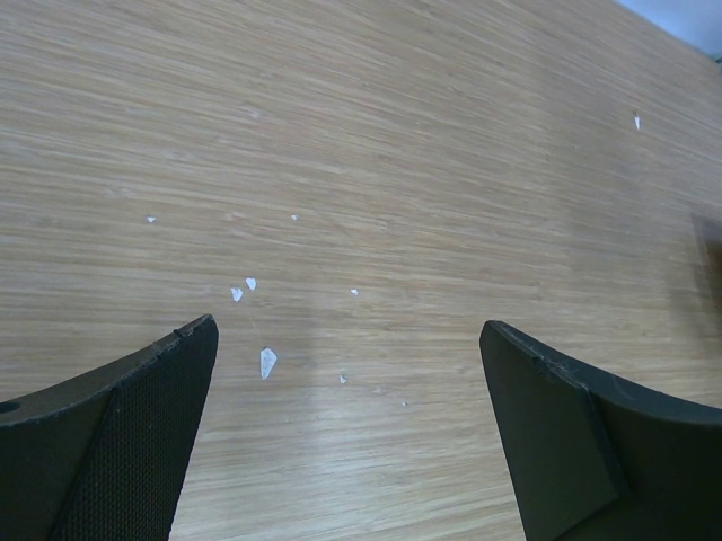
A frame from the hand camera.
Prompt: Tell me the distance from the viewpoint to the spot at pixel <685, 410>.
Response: 6.7 cm

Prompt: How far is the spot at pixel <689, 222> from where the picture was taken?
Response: 52.3 cm

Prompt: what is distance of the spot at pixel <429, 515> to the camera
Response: 26.3 cm

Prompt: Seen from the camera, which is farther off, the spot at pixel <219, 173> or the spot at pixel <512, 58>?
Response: The spot at pixel <512, 58>

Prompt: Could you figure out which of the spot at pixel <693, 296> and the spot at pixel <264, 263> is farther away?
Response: The spot at pixel <693, 296>

